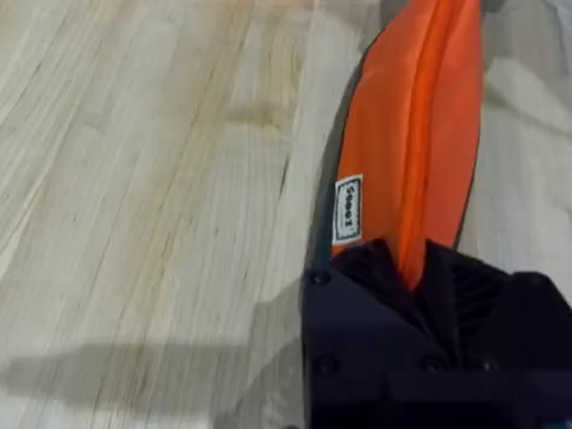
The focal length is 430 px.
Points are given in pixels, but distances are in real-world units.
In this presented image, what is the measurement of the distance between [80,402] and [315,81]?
250mm

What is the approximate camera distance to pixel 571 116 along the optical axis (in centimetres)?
35.0

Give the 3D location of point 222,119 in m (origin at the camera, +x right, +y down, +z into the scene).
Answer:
(-0.043, -0.064, 0.295)

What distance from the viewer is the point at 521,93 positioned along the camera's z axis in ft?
1.151

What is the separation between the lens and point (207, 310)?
0.802 ft

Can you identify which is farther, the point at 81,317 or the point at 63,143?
the point at 63,143

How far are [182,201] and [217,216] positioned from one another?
0.023 meters

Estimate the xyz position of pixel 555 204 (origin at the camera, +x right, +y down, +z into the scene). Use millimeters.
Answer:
(197, -7, 313)

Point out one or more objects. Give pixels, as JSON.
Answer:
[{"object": "bag", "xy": [412, 131]}]

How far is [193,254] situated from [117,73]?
138 millimetres

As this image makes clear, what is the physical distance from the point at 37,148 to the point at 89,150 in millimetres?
30

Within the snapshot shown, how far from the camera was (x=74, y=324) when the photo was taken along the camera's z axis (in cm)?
23.1

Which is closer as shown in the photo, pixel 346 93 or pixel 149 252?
pixel 149 252

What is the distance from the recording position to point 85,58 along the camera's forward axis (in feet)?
0.971

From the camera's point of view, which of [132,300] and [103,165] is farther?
[103,165]

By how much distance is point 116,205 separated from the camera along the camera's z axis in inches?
10.22

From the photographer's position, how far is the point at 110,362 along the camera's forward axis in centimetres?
22.6

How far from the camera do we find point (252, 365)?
23.7 cm
